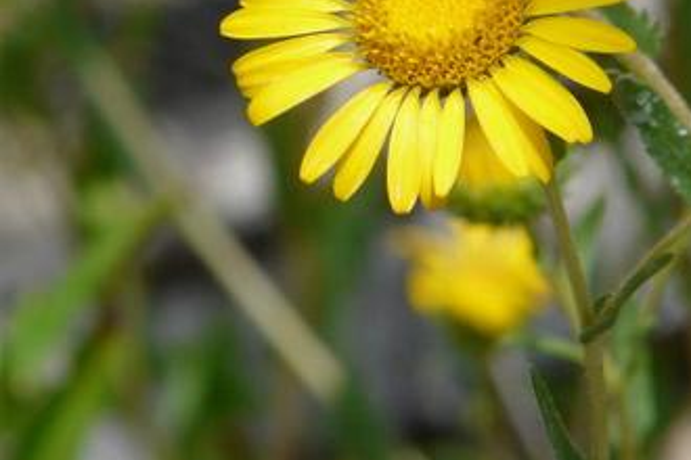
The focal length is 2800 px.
Query: Do you think the flower disk florets @ (438,9) or the small yellow flower below is closer to the camera?
Result: the flower disk florets
Query: Can you tell how far the yellow flower @ (436,5) is from the camera?
Result: 0.257 meters
